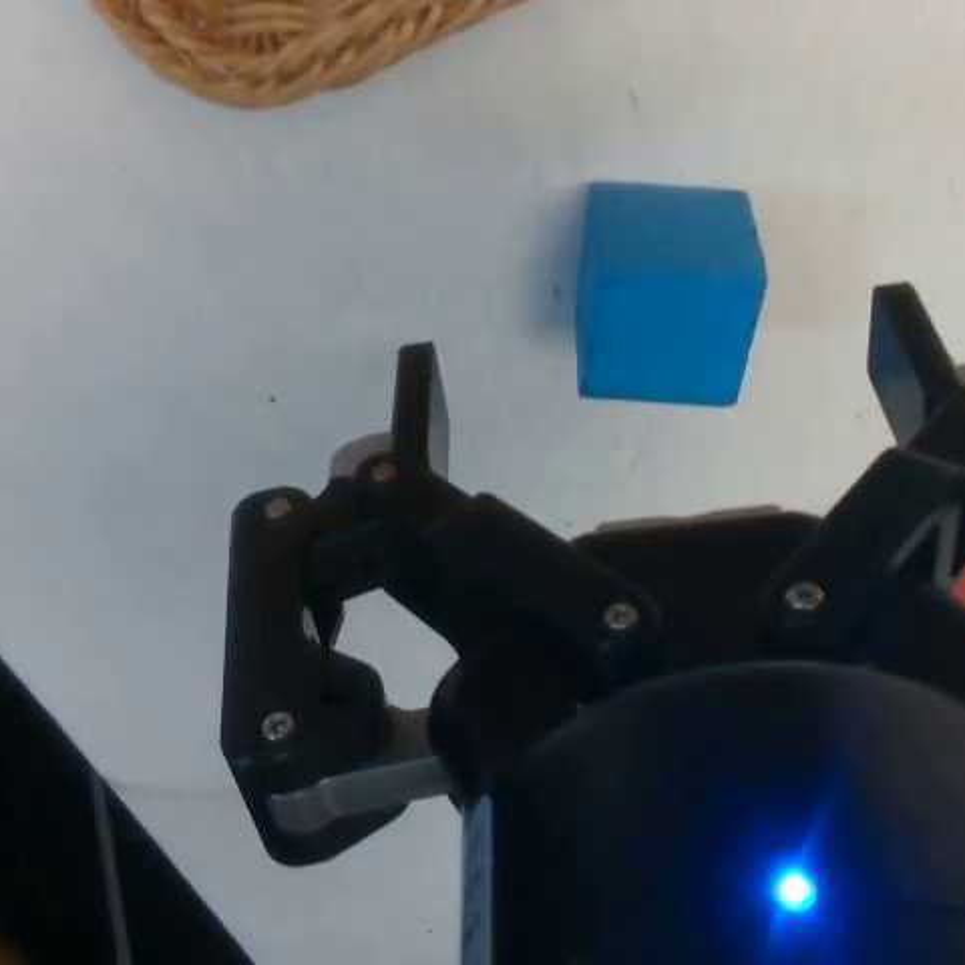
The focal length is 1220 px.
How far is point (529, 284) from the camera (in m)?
0.410
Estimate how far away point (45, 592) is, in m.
0.526
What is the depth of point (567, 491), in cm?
47.7
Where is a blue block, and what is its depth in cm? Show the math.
Location: (674, 290)
Edges: (662, 401), (678, 188)
Apparent size = √((678 − 662)² + (401 − 188)²) = 214 px
True size ≈ 6.6 cm
Depth = focal length × true size ÷ apparent size = 1220 × 6.6 ÷ 214 = 37.6 cm
